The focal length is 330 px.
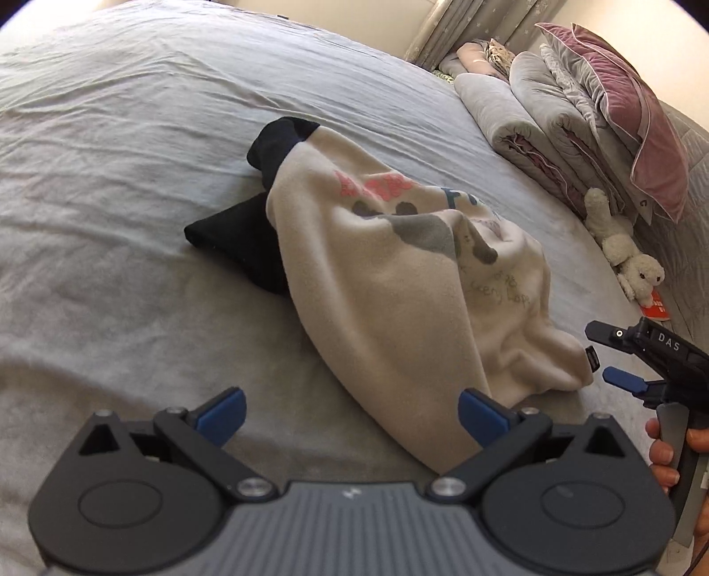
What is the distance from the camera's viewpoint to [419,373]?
17.8cm

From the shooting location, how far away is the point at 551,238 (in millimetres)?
521

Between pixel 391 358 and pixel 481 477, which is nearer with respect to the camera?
pixel 481 477

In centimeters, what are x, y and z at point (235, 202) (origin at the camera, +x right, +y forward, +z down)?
(-9.8, 25.4, -9.2)

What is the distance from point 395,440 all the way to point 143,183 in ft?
0.91

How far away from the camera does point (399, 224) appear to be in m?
0.20

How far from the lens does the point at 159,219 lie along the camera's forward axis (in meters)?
0.21

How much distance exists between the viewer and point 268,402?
176mm

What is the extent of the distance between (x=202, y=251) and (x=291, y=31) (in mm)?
1078

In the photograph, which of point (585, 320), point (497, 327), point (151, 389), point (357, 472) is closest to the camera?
point (151, 389)

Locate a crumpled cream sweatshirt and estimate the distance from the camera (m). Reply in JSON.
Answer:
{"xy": [399, 274], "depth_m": 0.183}

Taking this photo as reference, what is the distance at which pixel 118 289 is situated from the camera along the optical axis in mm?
169

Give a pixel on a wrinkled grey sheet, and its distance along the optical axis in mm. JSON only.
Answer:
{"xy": [132, 132], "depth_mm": 251}

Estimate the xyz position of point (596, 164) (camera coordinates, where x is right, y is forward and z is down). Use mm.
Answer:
(648, 637, -394)

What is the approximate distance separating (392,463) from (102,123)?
428 millimetres

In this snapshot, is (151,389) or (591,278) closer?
(151,389)

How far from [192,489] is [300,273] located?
0.452ft

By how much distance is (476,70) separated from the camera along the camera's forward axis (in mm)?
1417

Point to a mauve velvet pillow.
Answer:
(630, 124)

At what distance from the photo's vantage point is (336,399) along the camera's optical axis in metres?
0.19
